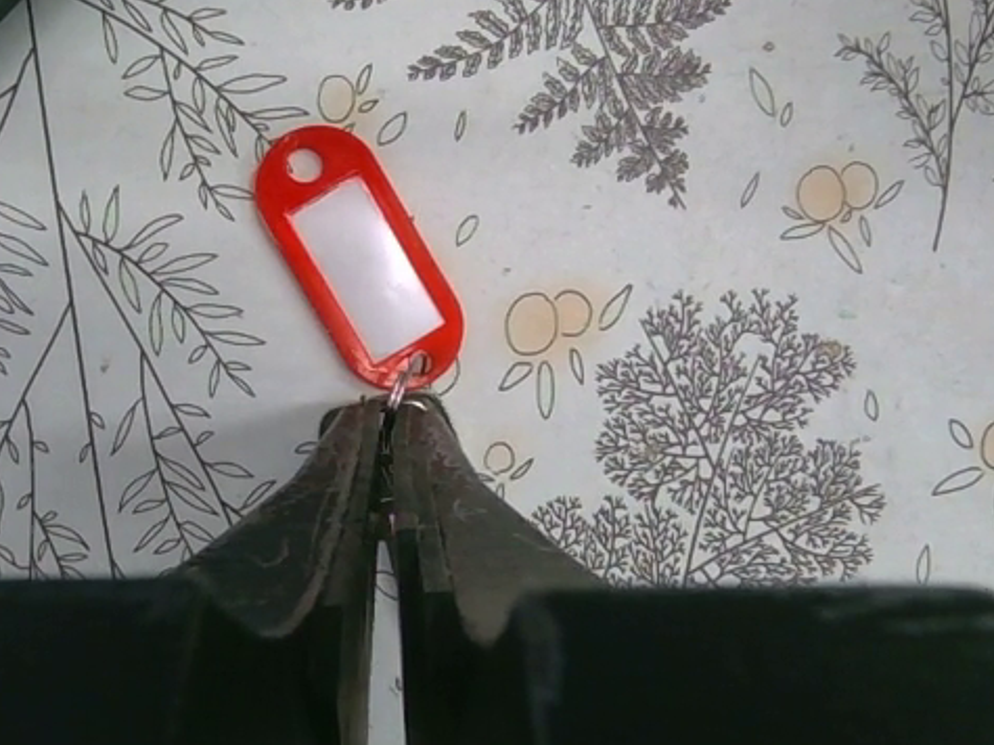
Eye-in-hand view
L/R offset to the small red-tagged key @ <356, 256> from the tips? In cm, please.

Left 0.7 cm

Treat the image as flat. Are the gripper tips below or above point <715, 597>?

Above

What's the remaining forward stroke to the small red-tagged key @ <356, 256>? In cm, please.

2.8 cm

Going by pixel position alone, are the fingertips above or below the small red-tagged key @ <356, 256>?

Below

